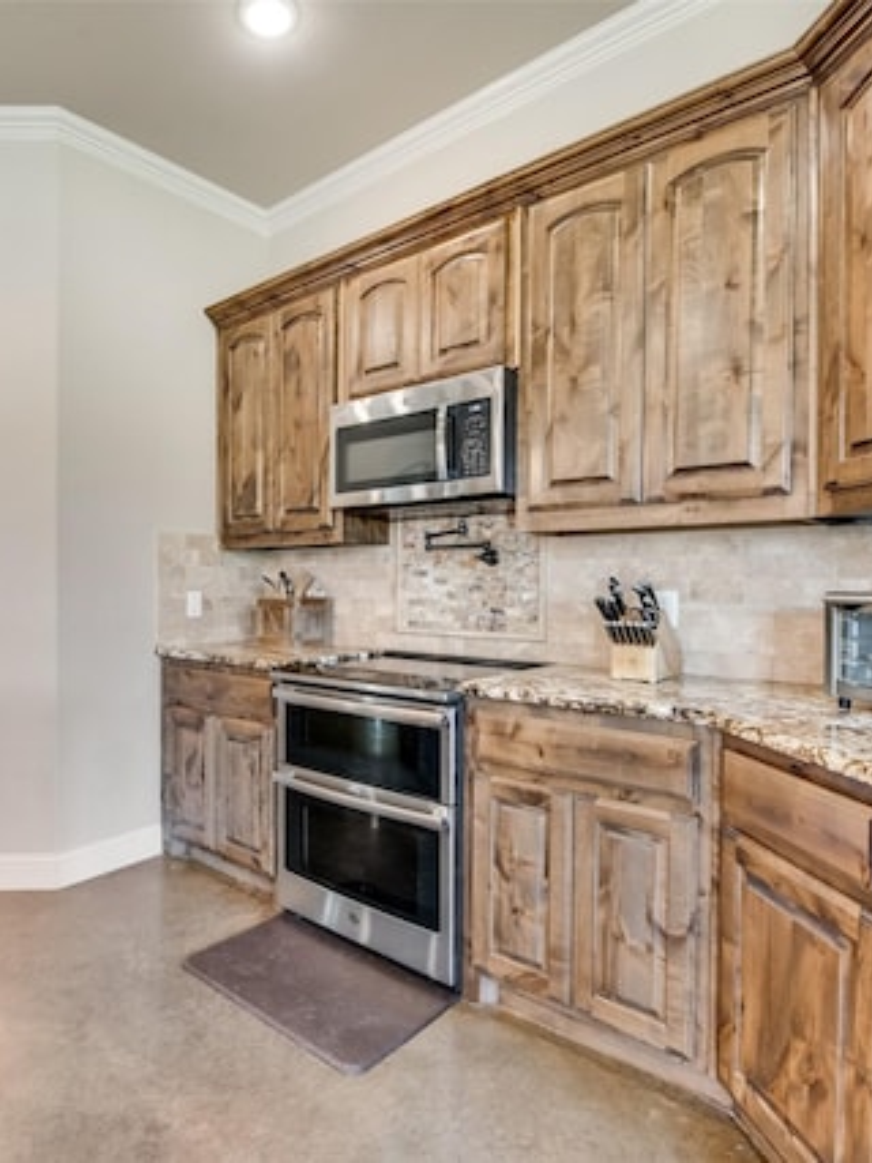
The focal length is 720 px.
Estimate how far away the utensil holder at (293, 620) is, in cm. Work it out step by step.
Endpoints: (251, 619), (333, 619)
Real span ≈ 39.5 cm
Span in pixels = 333 - 251 = 82 px
Depth = focal length · real span / span in pixels = 720 · 39.5 / 82 = 346.8 cm
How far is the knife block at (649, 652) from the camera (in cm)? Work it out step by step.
Endpoints: (609, 654), (682, 654)
Real span ≈ 21.9 cm
Span in pixels = 682 - 609 = 73 px
Depth = focal length · real span / span in pixels = 720 · 21.9 / 73 = 216.0 cm
